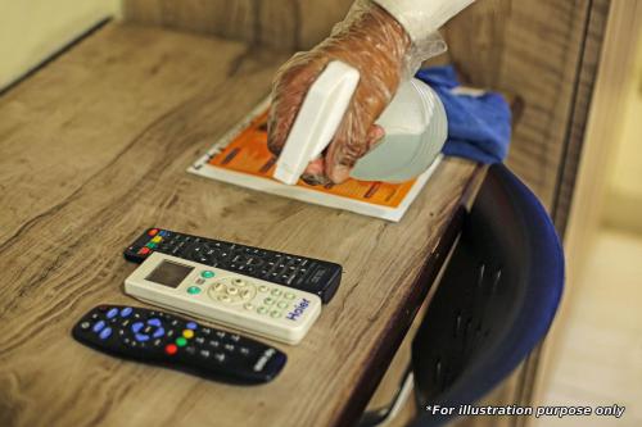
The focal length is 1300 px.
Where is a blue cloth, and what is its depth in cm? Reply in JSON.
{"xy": [471, 118], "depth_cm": 122.4}
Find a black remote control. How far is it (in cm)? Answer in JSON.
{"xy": [240, 259], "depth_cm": 107.0}
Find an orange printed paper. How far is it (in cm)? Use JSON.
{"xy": [265, 163], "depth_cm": 122.6}
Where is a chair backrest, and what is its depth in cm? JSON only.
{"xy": [489, 296], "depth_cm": 107.7}
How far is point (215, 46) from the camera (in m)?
1.458
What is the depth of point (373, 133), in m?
1.076
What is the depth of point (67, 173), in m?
1.213
